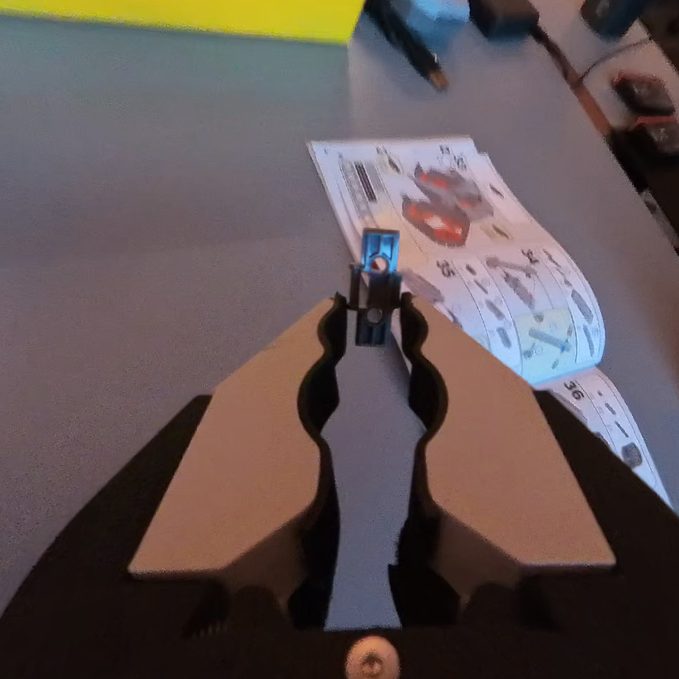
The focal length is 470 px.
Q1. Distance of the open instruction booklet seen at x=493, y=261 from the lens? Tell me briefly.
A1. Estimated at 26.4 cm.

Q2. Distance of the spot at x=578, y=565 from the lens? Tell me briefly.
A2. Estimated at 6.1 cm.

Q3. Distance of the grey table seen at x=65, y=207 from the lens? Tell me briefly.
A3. Estimated at 23.8 cm.

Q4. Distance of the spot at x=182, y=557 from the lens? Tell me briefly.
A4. Estimated at 6.7 cm.

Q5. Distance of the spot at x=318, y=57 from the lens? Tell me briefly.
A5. Estimated at 33.5 cm.

